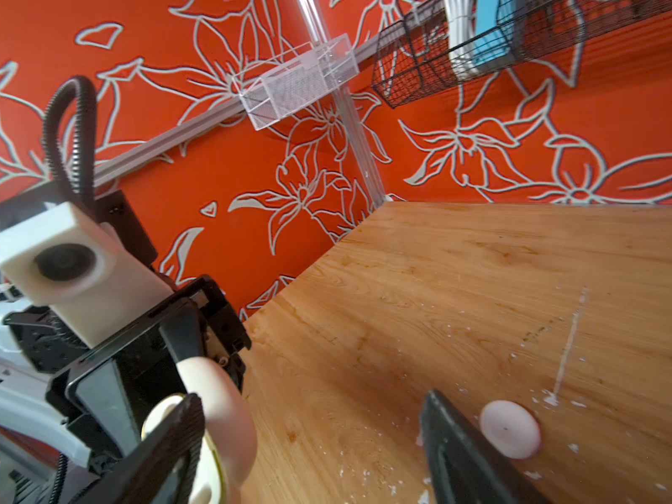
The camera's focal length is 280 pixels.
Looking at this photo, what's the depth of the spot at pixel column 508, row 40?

37.5 cm

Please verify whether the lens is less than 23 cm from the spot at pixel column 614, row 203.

no

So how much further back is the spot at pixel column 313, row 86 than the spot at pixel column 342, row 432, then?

25.2 cm

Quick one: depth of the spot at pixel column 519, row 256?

49.8 cm

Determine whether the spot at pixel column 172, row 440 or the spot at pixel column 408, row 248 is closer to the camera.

the spot at pixel column 172, row 440

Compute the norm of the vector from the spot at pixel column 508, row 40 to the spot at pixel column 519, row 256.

30.0 cm

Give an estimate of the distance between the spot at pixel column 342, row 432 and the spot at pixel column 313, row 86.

62.9 cm

